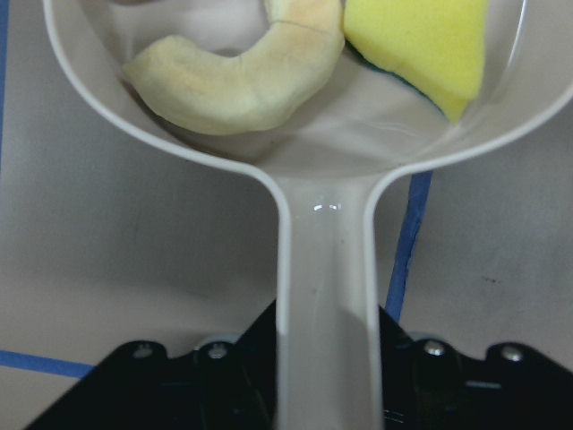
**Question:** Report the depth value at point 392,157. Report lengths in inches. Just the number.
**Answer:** 8.1

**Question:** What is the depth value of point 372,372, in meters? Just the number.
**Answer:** 0.116

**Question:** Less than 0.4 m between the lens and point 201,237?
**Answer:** Yes.

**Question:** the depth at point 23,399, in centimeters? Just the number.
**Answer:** 25.7

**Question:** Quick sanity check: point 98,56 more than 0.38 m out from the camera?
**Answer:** No.

